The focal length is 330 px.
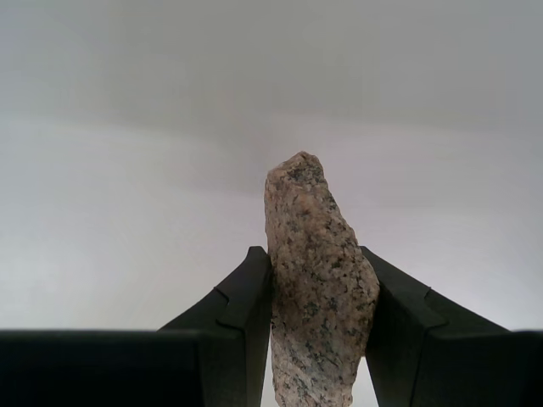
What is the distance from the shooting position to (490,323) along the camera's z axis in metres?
0.06

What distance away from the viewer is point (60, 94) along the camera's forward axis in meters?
0.16

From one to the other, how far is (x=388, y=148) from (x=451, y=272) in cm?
7.2

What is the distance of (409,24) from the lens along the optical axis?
14.6 cm

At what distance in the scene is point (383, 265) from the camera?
3.46 inches

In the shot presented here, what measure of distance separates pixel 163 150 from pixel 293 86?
71 millimetres

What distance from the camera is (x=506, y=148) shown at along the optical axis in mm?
154

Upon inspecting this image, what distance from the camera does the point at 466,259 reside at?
0.17 m

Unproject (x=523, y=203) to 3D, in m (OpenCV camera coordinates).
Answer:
(0.116, -0.001, 0.158)

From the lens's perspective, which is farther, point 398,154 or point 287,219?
point 398,154

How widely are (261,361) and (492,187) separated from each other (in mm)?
140

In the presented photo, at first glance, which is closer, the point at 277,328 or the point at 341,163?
the point at 277,328

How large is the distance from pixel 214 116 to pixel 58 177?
0.296 ft

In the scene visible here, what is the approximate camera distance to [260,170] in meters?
0.16

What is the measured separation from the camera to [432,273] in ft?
0.55

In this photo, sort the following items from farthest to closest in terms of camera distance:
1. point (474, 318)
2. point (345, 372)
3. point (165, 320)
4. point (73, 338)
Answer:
1. point (165, 320)
2. point (345, 372)
3. point (474, 318)
4. point (73, 338)

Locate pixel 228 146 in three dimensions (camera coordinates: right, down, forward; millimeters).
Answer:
(-25, -29, 162)

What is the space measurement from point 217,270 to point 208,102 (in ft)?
0.28

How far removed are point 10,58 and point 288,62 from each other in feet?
0.45

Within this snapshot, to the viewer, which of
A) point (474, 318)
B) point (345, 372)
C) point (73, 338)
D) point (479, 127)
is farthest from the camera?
point (479, 127)

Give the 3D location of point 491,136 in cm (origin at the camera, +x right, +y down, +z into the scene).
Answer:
(9.7, -3.2, 15.3)

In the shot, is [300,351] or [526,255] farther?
[526,255]

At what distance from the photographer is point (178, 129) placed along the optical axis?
6.39 inches
